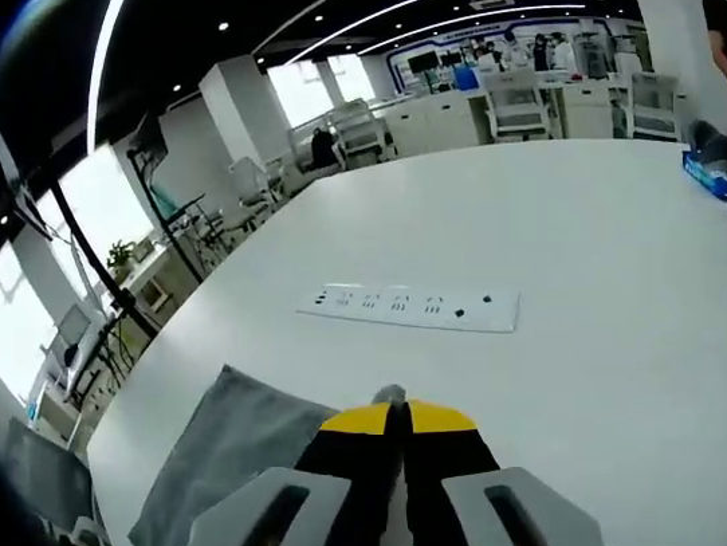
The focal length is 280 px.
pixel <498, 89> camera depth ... 1752 mm
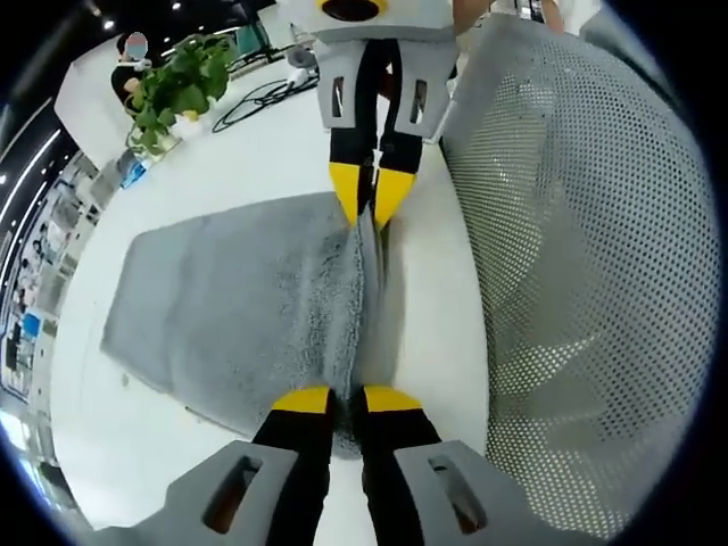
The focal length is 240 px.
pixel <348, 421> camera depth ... 102 mm
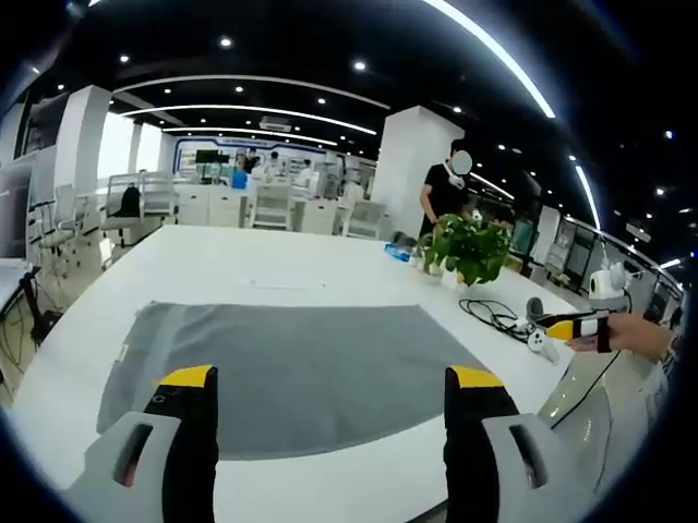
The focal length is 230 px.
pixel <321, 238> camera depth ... 1173 mm
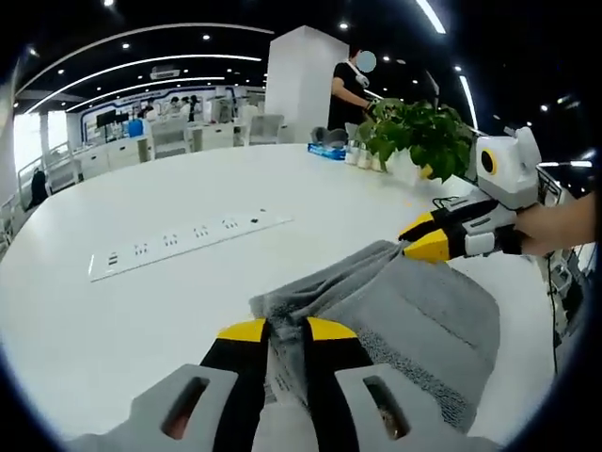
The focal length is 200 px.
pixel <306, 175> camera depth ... 486 mm
